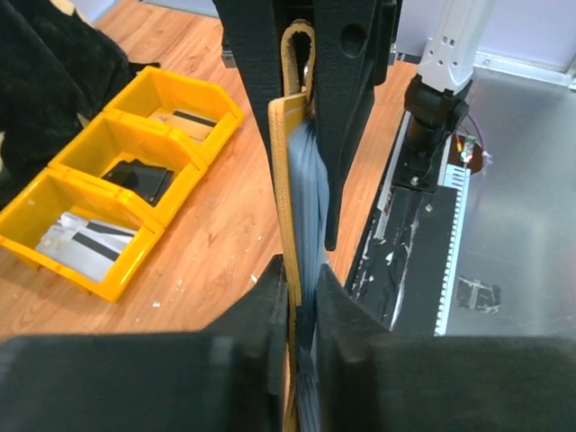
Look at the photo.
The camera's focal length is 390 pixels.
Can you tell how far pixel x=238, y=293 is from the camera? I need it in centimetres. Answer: It's 52.4 cm away.
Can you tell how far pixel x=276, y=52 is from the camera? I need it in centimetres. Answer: It's 12.4 cm away.
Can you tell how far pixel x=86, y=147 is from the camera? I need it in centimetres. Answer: It's 59.5 cm away.
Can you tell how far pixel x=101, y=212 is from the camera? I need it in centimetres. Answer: It's 57.3 cm away.
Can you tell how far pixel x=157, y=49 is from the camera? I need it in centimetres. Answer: It's 81.8 cm away.
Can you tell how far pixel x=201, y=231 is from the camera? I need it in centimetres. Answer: It's 57.7 cm away.
